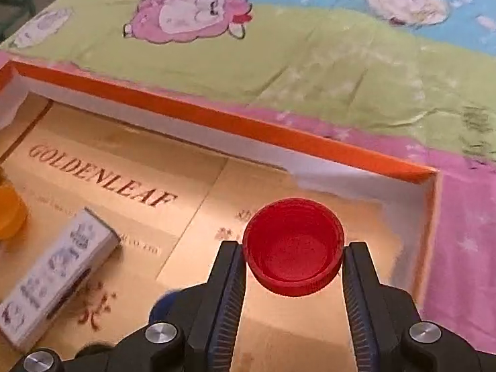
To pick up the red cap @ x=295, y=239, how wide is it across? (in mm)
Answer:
~30 millimeters
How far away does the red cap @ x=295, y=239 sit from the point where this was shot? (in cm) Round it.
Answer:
~13 centimeters
